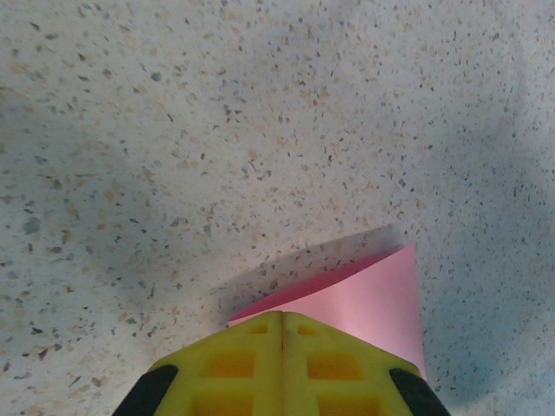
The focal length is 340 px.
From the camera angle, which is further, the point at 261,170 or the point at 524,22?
the point at 524,22

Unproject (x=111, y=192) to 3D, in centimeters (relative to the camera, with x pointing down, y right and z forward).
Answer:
(-0.5, -5.5, 11.2)

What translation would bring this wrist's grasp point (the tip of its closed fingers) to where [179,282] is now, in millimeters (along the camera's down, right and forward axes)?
(-7, -36, 28)

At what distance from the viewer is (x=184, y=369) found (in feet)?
0.206

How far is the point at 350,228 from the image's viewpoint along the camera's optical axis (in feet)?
0.509

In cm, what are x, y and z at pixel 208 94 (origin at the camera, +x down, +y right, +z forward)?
(-4.3, -2.6, 12.6)

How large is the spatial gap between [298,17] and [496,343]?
0.706 feet

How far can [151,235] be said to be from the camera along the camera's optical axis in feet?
0.384

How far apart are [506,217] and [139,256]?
21.2 centimetres

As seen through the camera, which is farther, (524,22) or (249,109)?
(524,22)

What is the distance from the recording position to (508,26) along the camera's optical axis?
0.210 meters

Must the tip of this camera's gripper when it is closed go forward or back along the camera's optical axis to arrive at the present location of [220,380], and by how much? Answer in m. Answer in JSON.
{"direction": "back", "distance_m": 0.034}

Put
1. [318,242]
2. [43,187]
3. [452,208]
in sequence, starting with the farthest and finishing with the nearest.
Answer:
[452,208]
[318,242]
[43,187]

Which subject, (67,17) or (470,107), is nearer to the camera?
(67,17)

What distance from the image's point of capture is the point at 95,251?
4.32 inches

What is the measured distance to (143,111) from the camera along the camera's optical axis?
11.6cm

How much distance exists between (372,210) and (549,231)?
0.159m

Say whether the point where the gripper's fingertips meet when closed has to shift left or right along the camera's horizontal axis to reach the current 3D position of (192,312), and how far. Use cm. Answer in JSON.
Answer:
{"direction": "left", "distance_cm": 3.3}

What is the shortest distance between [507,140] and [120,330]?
235 mm

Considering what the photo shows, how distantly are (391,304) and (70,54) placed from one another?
166 mm

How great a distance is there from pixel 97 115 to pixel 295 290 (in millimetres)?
97

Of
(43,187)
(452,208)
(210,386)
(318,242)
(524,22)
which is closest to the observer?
(210,386)

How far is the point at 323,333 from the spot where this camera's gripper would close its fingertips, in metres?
0.020

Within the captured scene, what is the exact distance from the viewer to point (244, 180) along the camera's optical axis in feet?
0.434

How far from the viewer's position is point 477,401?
0.196m

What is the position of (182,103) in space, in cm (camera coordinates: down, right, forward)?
(-3.8, -3.4, 12.2)

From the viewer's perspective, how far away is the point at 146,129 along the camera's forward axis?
117 millimetres
